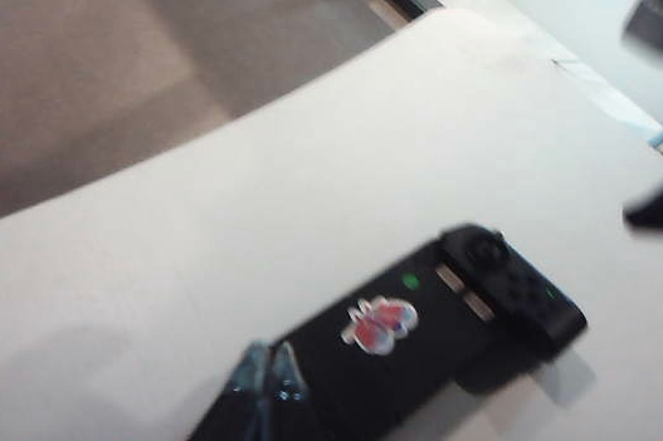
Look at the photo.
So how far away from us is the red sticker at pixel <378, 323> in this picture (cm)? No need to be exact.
35 centimetres
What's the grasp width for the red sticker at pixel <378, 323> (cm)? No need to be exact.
4 centimetres
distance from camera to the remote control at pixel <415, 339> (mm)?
349 millimetres
